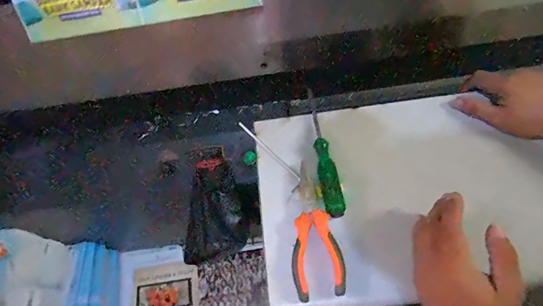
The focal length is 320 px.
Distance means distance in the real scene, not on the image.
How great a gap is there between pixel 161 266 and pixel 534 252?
94.8 cm

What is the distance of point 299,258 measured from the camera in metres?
0.357

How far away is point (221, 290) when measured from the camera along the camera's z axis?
984 mm

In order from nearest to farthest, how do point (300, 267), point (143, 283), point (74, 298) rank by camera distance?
point (300, 267) < point (74, 298) < point (143, 283)

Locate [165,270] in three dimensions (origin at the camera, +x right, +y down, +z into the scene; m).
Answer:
(-0.333, 0.369, 1.012)

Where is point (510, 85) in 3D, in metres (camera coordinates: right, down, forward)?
(0.296, -0.083, 0.398)

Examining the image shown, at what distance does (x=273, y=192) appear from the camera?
40.7 cm

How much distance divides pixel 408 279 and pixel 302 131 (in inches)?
8.46

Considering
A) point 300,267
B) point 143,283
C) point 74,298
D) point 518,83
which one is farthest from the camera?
point 143,283

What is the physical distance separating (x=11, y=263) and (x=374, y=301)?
0.833 m

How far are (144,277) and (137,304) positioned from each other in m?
0.079

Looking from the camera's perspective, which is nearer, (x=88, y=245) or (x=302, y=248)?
(x=302, y=248)

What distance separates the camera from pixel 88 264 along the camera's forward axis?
90.8 centimetres

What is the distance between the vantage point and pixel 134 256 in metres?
1.013

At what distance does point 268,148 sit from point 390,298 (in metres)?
0.228

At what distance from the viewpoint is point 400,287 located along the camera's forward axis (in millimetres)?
346

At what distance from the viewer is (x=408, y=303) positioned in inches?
13.42

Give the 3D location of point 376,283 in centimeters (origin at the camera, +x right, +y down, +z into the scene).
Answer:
(11.5, 14.3, 35.2)

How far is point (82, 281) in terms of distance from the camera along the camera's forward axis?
88.0cm

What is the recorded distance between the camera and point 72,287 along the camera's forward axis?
0.855 m

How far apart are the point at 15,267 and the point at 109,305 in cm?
27.7

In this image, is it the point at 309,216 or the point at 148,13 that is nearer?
the point at 309,216

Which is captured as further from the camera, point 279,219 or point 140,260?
point 140,260
